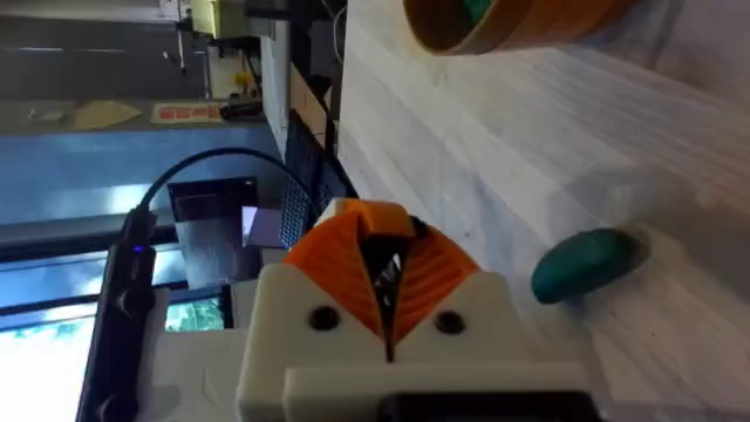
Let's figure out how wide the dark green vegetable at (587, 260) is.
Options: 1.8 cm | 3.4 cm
3.4 cm
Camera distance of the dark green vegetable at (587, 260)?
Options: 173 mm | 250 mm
250 mm
